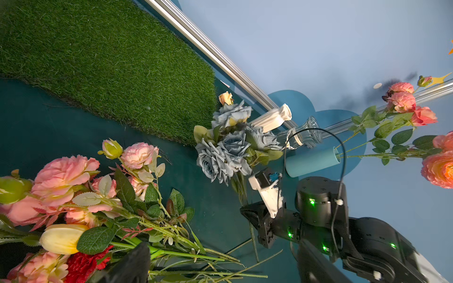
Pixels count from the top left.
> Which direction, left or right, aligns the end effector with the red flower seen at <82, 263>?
I'm going with left.
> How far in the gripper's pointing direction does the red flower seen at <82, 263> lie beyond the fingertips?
Around 5.8 cm forward.
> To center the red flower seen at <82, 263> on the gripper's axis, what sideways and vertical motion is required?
You'd move 17.9 cm left and 11.8 cm down.
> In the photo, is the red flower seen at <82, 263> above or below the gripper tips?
The red flower seen at <82, 263> appears below the gripper tips in the photo.
